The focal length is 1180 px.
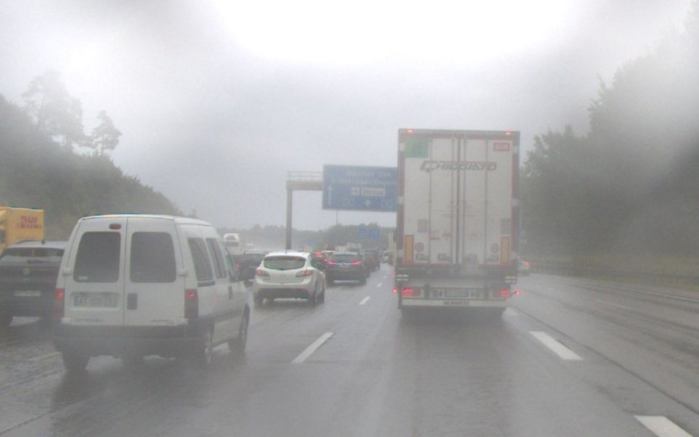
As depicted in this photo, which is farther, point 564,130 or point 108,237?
point 564,130

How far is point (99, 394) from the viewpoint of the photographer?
14.0 m

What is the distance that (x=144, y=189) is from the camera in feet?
46.8

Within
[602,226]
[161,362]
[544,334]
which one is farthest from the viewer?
[602,226]

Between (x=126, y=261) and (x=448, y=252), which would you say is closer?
(x=126, y=261)

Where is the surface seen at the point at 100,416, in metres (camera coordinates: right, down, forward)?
(-2.89, 2.20, 14.04)

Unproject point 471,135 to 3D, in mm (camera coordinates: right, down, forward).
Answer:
(2582, -1672, 24932)

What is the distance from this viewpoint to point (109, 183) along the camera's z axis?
14151 mm

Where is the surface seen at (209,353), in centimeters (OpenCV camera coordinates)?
(-171, 159, 1473)

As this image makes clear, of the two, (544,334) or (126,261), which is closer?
(126,261)

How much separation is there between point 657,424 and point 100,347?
6.82 metres

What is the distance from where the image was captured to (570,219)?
80.8 ft

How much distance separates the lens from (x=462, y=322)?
24845mm

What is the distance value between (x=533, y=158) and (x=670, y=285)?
4133cm

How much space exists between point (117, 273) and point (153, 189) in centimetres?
104

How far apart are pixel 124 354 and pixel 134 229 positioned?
1.41 m

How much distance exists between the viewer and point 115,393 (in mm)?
14145

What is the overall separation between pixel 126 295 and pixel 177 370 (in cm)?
103

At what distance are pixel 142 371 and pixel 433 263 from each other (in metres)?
11.4

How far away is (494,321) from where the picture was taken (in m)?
24.8

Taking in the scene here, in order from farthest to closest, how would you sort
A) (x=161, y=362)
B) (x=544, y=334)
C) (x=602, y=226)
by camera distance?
1. (x=602, y=226)
2. (x=544, y=334)
3. (x=161, y=362)

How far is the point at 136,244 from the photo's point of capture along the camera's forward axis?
561 inches

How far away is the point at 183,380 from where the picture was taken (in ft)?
46.2
